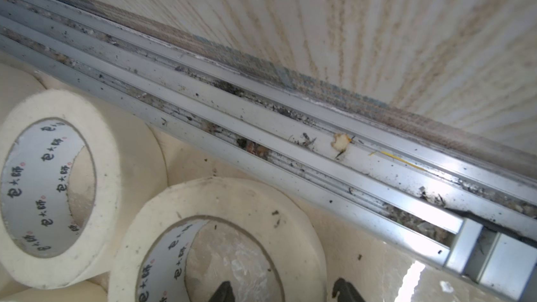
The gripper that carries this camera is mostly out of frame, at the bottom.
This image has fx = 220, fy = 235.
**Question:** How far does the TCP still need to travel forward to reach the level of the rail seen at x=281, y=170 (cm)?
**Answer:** 7.7 centimetres

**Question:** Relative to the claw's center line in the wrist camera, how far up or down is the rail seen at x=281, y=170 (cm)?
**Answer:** up: 2.1 centimetres

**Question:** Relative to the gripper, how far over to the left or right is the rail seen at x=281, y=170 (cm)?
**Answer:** left: 0.4 centimetres

